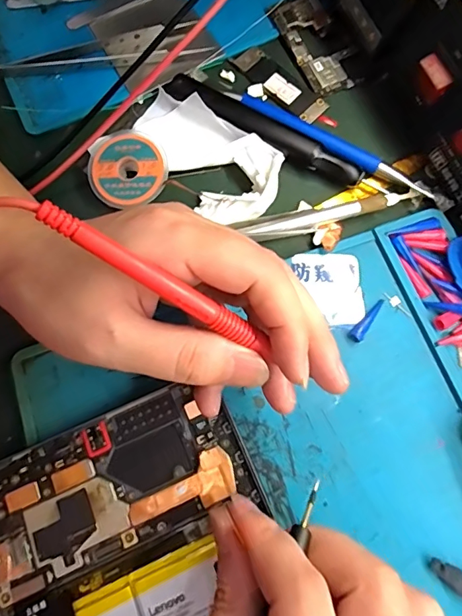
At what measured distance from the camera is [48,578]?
0.723 feet

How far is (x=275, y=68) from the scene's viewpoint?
10.74 inches

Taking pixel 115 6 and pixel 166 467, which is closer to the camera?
pixel 166 467

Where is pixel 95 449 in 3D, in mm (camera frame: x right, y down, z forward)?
(-66, 65, 229)

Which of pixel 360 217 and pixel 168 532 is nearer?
pixel 168 532

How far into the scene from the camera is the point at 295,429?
0.807ft

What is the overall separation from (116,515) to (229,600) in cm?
6.1

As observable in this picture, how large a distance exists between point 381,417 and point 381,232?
0.095 meters

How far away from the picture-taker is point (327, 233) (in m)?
0.259

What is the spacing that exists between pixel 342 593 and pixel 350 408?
0.083 m

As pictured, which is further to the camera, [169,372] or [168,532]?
[168,532]

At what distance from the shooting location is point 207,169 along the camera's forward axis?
0.262 m

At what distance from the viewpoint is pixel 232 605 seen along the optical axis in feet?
0.637

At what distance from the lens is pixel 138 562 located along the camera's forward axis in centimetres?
22.6

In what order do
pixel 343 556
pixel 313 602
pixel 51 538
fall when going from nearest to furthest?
1. pixel 313 602
2. pixel 343 556
3. pixel 51 538

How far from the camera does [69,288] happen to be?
6.82 inches

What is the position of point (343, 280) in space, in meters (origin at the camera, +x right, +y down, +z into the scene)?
(0.059, -0.018, 0.258)

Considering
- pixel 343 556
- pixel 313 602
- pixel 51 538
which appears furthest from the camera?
pixel 51 538

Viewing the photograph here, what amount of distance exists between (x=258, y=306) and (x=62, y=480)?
13.1 centimetres

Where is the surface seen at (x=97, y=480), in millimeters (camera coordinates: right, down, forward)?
(-64, 78, 228)

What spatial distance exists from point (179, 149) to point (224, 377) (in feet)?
0.473

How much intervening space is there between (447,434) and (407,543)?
0.053m

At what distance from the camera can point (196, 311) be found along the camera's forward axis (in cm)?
17.3
